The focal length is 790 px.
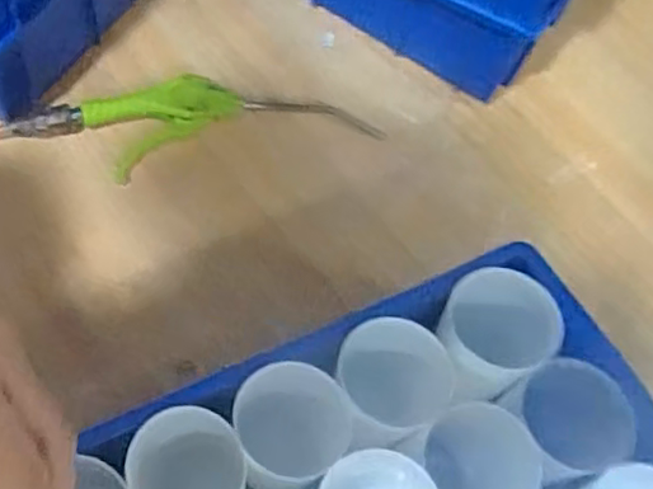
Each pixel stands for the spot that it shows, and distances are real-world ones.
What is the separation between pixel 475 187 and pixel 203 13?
272 millimetres

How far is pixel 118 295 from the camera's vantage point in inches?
21.96

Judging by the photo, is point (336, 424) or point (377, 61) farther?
point (377, 61)

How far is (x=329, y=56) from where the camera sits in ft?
2.237

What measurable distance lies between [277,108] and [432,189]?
13.8 centimetres

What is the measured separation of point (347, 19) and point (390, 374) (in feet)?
1.053

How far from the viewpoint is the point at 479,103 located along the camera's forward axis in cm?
69.1

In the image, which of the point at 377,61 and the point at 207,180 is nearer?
the point at 207,180

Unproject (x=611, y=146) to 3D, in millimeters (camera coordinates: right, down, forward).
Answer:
(227, -81, 698)

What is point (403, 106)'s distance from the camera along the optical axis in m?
0.671

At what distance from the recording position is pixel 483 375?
18.98 inches

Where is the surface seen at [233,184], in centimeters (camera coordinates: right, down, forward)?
(-7.3, -4.6, 60.5)

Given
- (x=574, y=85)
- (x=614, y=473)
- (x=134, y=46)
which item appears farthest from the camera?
(x=574, y=85)

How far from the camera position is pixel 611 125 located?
2.326 feet

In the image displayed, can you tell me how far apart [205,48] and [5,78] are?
0.565ft

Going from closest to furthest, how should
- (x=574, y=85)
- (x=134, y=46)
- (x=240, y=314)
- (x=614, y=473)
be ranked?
(x=614, y=473) → (x=240, y=314) → (x=134, y=46) → (x=574, y=85)

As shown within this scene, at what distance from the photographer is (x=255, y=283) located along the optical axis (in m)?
0.581

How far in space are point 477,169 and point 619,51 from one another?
0.211m

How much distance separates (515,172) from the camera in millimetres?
663

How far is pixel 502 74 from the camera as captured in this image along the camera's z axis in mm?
673

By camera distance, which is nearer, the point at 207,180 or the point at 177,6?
the point at 207,180

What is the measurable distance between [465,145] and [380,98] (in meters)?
0.078

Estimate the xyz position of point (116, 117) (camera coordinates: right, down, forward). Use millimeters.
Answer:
(-165, -100, 599)
